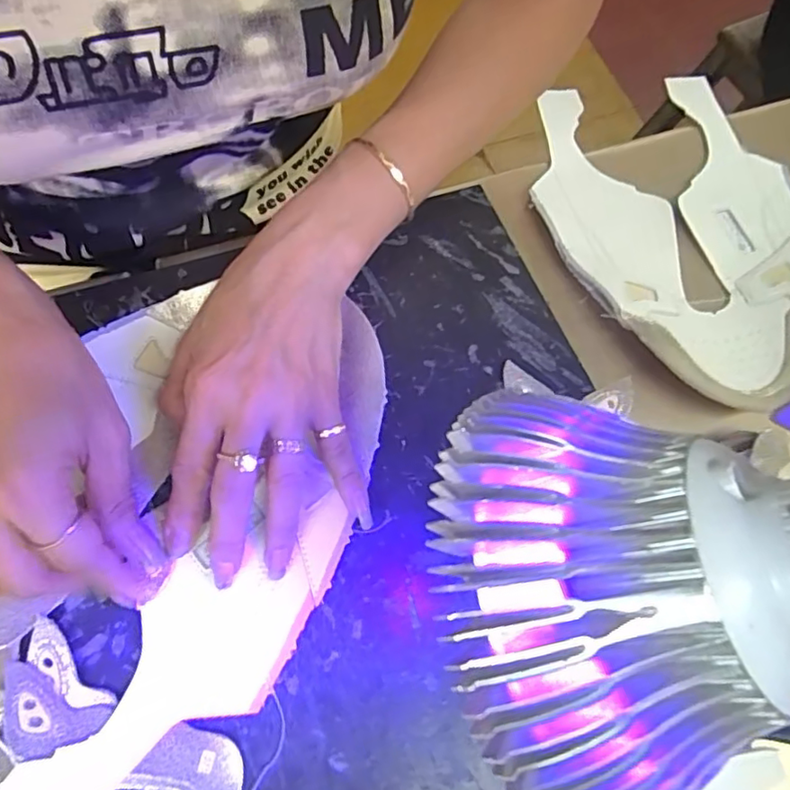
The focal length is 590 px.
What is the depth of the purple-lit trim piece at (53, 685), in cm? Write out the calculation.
Edge pixels: (32, 629), (106, 722)
Physical size: about 4.9 cm
Size in pixels = sqrt((106 - 32)^2 + (722 - 629)^2) = 119 px
Distance from the camera = focal length * physical size / size in pixels = 590 * 4.9 / 119 = 24.3 cm
